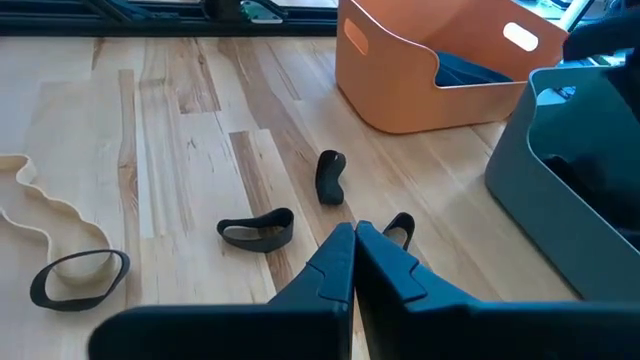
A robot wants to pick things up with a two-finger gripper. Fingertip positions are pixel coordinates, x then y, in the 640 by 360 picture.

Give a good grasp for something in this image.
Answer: [[18, 297], [147, 264]]

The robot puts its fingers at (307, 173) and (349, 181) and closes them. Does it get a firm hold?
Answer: Yes

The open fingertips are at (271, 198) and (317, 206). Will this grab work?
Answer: No

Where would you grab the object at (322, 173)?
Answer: [[308, 177], [347, 184]]

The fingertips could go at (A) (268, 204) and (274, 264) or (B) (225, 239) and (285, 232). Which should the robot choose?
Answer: A

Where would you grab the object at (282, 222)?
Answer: [[253, 212], [260, 261]]

